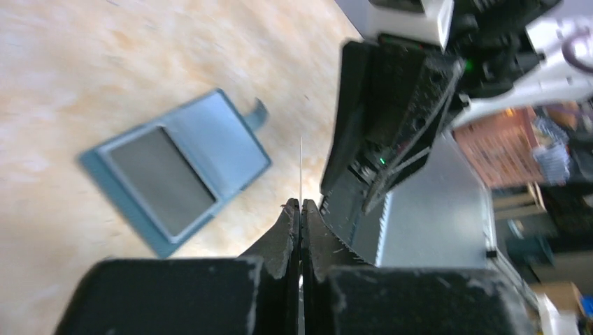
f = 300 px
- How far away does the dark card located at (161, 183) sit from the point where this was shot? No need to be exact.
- Depth: 251 millimetres.
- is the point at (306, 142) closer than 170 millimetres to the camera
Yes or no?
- no
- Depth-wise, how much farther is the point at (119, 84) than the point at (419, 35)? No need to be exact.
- 48 millimetres more distance.
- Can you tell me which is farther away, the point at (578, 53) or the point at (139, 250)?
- The point at (578, 53) is deeper.
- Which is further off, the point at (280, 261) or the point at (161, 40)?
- I'd go with the point at (161, 40).
